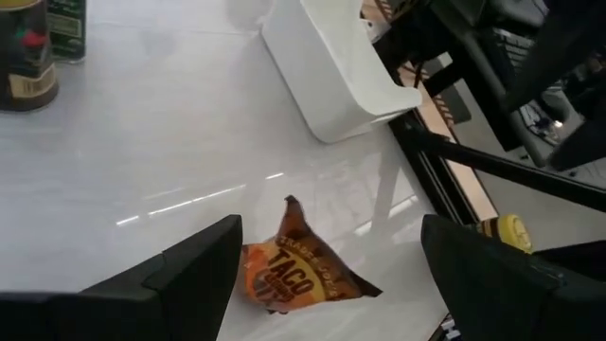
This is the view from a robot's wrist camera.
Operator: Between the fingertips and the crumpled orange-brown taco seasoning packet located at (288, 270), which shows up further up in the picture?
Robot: The fingertips.
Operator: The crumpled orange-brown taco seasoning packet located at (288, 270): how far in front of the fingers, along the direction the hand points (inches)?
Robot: Approximately 2.6 inches.
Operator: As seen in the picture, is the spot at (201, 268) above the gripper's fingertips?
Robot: Nope.
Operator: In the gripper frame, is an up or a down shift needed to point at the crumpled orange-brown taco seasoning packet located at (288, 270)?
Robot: Down.
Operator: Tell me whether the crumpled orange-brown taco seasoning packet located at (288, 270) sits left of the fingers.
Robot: Yep.
